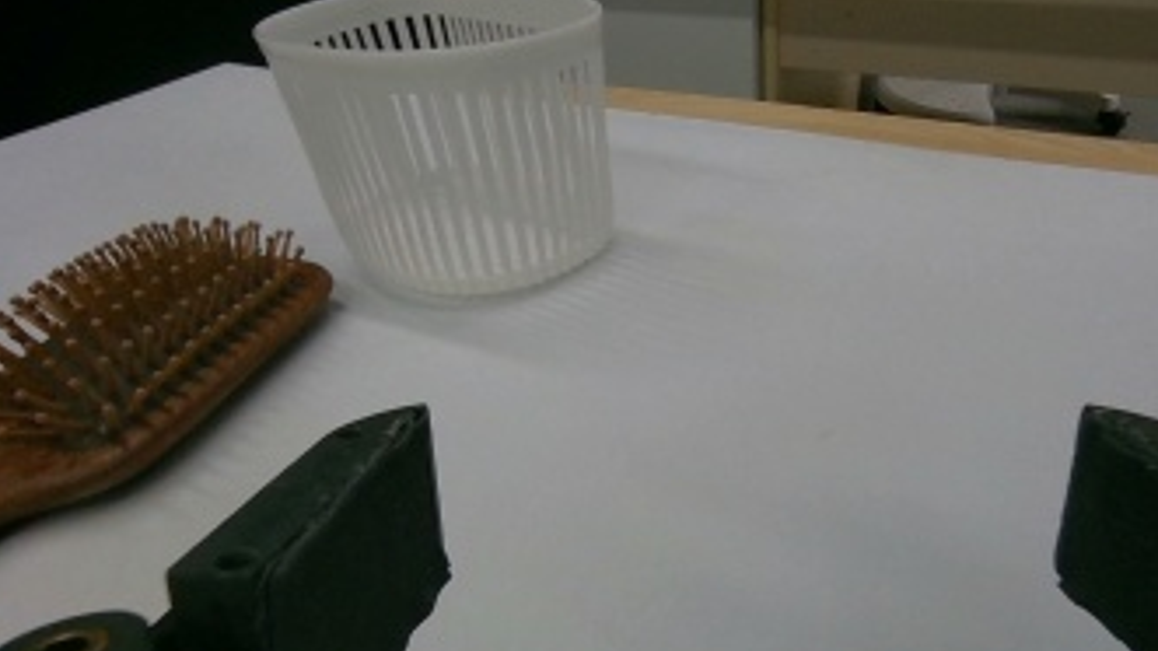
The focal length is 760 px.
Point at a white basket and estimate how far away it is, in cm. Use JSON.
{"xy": [439, 71], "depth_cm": 24.2}
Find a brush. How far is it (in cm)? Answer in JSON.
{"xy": [138, 334], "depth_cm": 25.5}
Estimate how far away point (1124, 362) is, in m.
0.252
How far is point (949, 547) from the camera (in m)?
0.197
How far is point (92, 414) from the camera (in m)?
0.235
